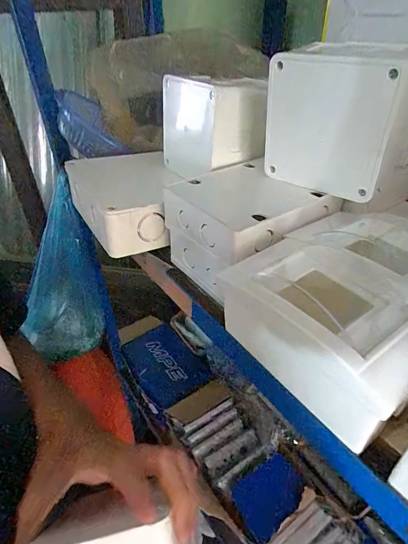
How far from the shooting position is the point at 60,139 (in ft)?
1.680

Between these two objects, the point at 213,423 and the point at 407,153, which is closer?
the point at 407,153

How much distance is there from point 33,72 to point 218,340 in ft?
1.533

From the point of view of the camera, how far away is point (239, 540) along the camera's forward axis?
541 millimetres

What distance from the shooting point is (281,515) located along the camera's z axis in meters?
0.558

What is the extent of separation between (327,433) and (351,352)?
0.221 ft

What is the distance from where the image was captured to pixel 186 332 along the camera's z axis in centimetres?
88.7

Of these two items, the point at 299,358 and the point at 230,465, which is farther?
the point at 230,465

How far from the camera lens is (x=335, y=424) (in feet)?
0.642

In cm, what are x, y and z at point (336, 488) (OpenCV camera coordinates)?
(24.1, 39.3, 61.1)

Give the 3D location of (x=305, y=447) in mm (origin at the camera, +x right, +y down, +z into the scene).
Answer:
(195, 339, 650)

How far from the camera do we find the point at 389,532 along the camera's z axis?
1.788 feet

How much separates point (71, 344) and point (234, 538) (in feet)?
1.466

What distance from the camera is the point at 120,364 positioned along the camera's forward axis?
809mm

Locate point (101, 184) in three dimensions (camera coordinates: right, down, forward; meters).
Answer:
(-0.127, -0.109, 0.419)

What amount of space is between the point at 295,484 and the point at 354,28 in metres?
0.706

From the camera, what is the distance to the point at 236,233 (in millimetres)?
242

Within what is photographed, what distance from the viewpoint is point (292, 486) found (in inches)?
22.95

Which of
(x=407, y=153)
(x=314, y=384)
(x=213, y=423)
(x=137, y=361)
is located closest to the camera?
(x=314, y=384)

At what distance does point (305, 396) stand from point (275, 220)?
0.129 metres

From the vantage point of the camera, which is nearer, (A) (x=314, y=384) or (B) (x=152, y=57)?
(A) (x=314, y=384)

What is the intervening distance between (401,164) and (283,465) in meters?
0.529

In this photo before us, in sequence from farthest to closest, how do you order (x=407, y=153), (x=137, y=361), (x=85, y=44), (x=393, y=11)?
(x=137, y=361) > (x=85, y=44) > (x=393, y=11) > (x=407, y=153)
